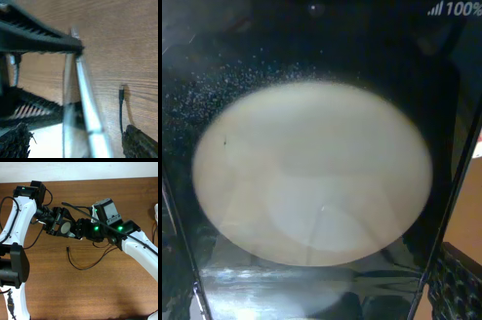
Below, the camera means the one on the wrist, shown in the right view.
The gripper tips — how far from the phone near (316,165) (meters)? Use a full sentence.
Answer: From the fingertips, the distance to the phone near (316,165) comes to 0.04 meters.
